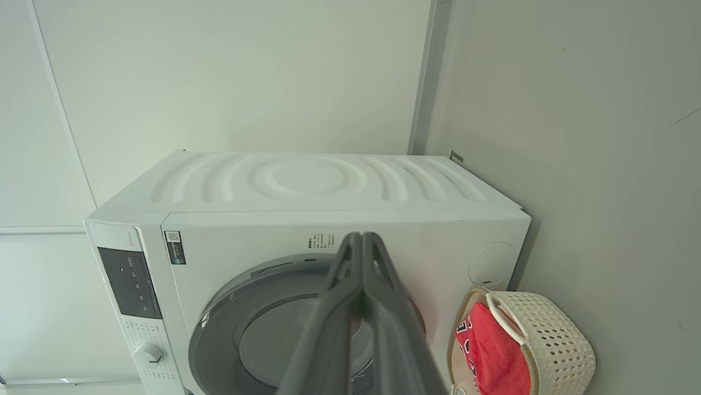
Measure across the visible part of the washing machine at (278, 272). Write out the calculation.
Actual size ≈ 80.7 cm
Edge pixels: (118, 318), (518, 205)
Size in the image = sqrt((518 - 118)^2 + (318 - 205)^2) = 416 px
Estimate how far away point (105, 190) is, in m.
1.093
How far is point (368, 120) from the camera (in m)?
1.056
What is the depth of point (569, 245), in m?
0.528
